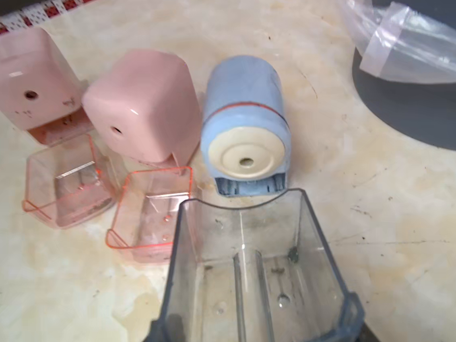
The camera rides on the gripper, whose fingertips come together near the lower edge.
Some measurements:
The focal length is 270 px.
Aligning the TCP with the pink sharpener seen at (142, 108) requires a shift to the left.
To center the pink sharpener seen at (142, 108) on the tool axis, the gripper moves 8 cm to the left and 5 cm up.
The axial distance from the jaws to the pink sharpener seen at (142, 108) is 12 cm.
